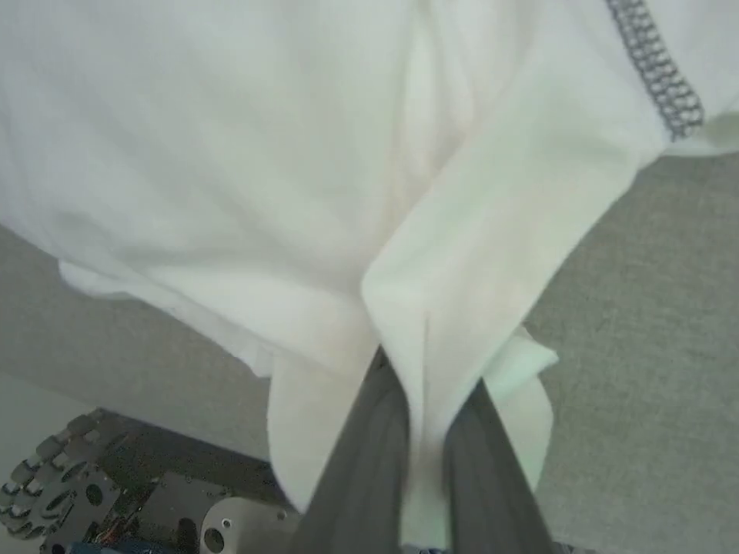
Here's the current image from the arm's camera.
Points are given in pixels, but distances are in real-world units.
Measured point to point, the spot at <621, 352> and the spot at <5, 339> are 9.6 inches apart.
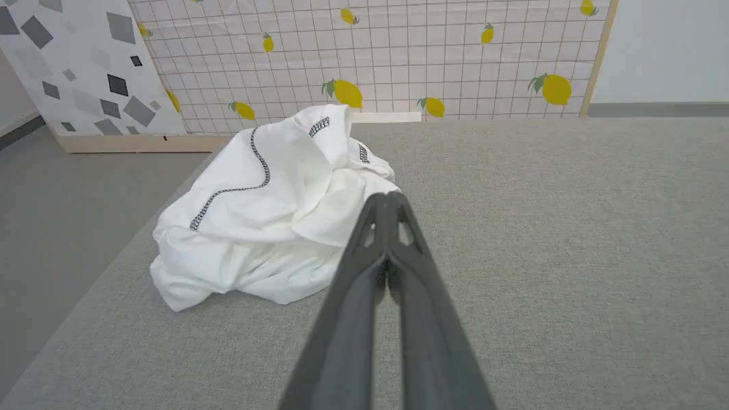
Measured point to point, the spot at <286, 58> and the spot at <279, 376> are 34.4 inches apart.
